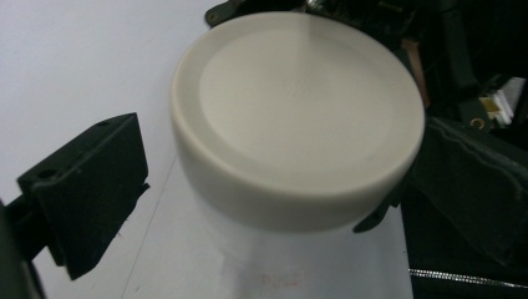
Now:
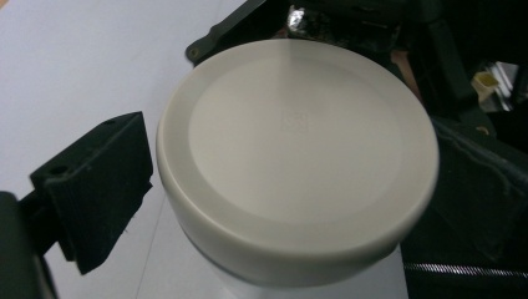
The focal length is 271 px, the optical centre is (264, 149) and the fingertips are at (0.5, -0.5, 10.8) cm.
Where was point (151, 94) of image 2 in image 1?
[159, 81]
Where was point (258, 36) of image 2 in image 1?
[276, 8]
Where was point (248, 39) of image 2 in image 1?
[267, 8]
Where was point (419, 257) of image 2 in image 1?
[425, 264]
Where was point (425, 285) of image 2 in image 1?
[429, 292]
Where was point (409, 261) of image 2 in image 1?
[415, 267]
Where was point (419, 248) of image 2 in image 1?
[426, 255]
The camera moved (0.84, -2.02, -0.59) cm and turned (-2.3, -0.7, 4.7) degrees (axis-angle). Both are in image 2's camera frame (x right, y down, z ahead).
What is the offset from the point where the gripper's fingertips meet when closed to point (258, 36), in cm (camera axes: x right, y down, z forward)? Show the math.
Match in image 1: (276, 8)
Lens distortion: small
Without the rotation = (276, 8) rotated by (2.3, 0.7, -4.7) degrees = (267, -7)
Disparity in y = -7 − 36 = -43 px
Pixels from centre = -7 − 149 = -156 px
Depth = (focal length × move down − pixels from centre × move ahead) / disparity = (271 × (-2.02) − (-156) × (-0.59)) / (-43) = (-547.42 − 92.04) / (-43) = -639.46 / (-43) = 14.9 cm
Right of the camera = (x − centre x) × depth / focal length = (258 − 264) × 14.9 / 271 = -0.3 cm
Down from the camera = (y − centre y) × depth / focal length = (36 − 149) × 14.9 / 271 = -6.2 cm
Offset = (right, down, depth) − fingertips = (-0.3, -6.2, 14.9) − (0.5, -0.5, 10.8) = (-0.8, -5.7, 4.1) cm
Between the fingers? no
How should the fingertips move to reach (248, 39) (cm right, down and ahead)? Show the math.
Match in image 1: (267, 8)
Lens distortion: small
Without the rotation = (267, 8) rotated by (2.3, 0.7, -4.7) degrees = (258, -6)
Disparity in y = -6 − 39 = -45 px
Pixels from centre = -6 − 149 = -155 px
Depth = (focal length × move down − pixels from centre × move ahead) / disparity = (271 × (-2.02) − (-155) × (-0.59)) / (-45) = (-547.42 − 91.45) / (-45) = -638.87 / (-45) = 14.2 cm
Right of the camera = (x − centre x) × depth / focal length = (248 − 264) × 14.2 / 271 = -0.8 cm
Down from the camera = (y − centre y) × depth / focal length = (39 − 149) × 14.2 / 271 = -5.8 cm
Offset = (right, down, depth) − fingertips = (-0.8, -5.8, 14.2) − (0.5, -0.5, 10.8) = (-1.3, -5.3, 3.4) cm
Between the fingers? no
